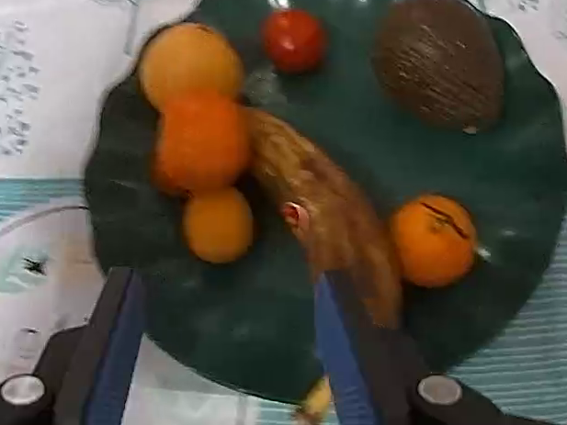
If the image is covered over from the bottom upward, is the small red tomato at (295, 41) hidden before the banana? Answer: no
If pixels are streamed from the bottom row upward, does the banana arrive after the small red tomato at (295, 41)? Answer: no
